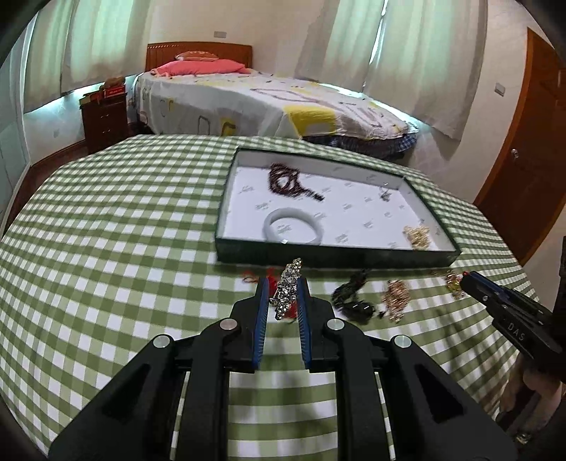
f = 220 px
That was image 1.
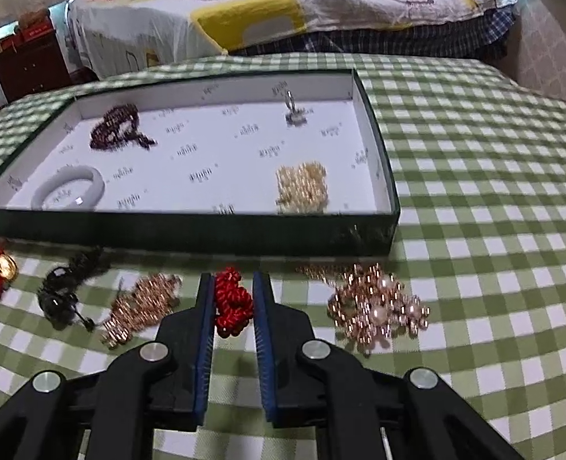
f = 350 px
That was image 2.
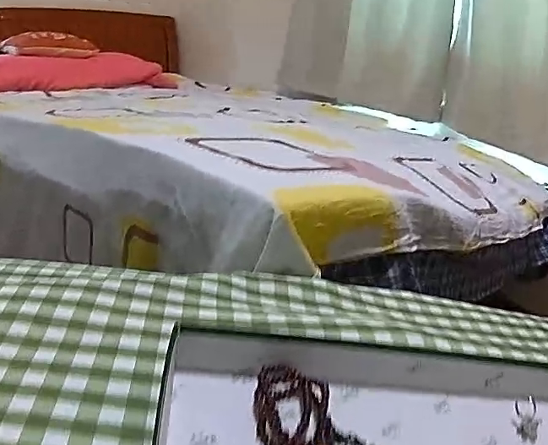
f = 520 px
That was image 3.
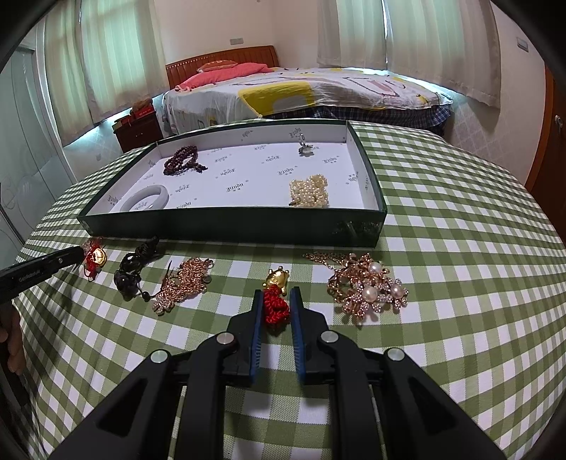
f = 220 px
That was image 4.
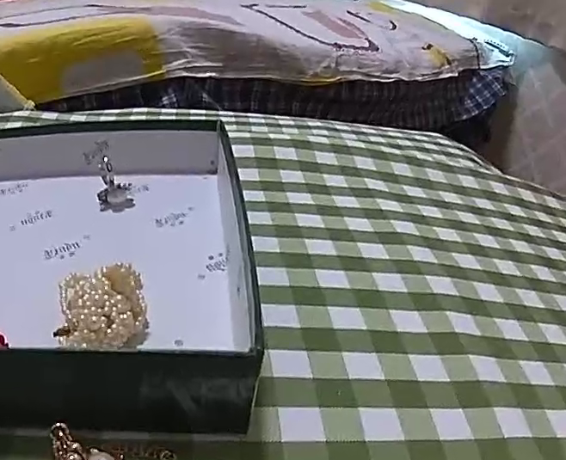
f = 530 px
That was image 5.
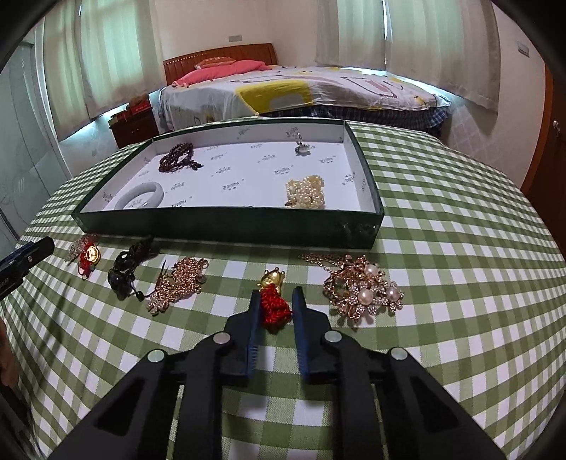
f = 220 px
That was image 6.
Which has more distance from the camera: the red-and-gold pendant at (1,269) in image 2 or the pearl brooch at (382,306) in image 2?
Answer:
The red-and-gold pendant is farther.
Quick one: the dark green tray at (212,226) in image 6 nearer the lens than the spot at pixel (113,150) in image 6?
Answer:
yes
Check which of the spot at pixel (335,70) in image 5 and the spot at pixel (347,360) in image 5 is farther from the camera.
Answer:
The spot at pixel (335,70) in image 5 is the farther one.
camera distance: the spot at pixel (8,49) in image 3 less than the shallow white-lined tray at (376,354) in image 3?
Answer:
no
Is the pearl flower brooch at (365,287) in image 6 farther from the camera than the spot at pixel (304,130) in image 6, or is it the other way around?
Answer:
That would be the spot at pixel (304,130) in image 6.
